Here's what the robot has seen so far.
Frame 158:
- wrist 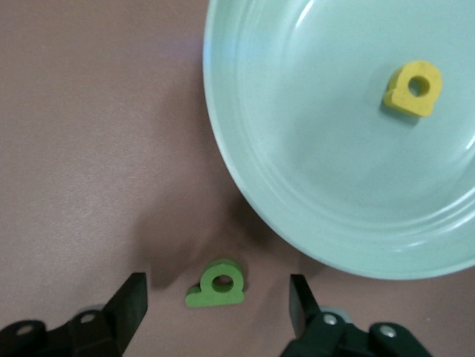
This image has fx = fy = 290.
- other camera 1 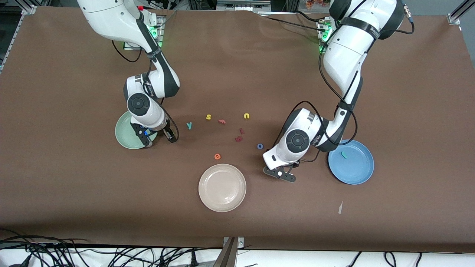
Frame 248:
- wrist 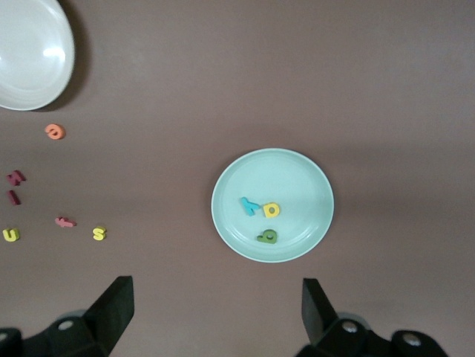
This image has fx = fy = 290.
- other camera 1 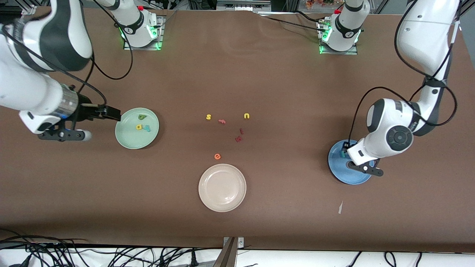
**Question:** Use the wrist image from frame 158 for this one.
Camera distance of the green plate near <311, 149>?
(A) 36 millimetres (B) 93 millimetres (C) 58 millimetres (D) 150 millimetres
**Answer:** (D)

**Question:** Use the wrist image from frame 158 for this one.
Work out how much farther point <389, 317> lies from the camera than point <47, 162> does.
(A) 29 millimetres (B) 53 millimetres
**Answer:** (A)

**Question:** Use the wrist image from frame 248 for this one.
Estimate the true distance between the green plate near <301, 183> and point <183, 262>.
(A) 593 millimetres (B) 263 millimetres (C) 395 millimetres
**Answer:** (B)

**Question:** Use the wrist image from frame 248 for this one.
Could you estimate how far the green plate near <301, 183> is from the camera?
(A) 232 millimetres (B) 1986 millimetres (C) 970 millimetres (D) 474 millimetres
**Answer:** (D)

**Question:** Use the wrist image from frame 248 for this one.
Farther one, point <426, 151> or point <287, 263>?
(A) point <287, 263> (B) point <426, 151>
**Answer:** (A)

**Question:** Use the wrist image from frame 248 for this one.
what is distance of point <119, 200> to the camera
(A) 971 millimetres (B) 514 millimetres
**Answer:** (B)

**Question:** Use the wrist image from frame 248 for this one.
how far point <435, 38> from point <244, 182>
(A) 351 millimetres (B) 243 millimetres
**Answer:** (A)

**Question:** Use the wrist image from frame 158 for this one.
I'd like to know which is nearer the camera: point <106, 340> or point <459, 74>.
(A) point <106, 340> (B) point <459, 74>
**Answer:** (A)

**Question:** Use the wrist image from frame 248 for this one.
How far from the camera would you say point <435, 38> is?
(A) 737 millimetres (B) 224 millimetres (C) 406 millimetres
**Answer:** (C)

